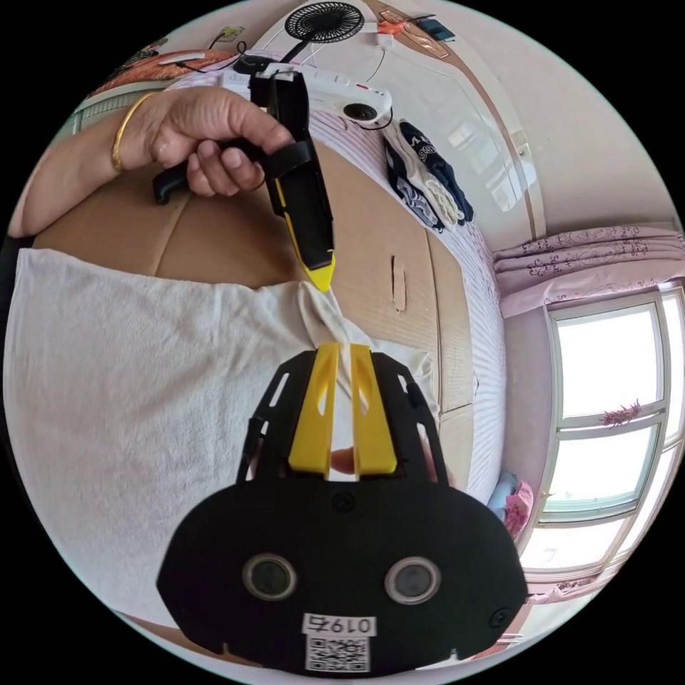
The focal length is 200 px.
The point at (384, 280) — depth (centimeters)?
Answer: 40.4
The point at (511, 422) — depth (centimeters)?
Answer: 156.1
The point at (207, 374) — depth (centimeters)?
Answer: 18.2
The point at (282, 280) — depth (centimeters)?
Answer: 25.2
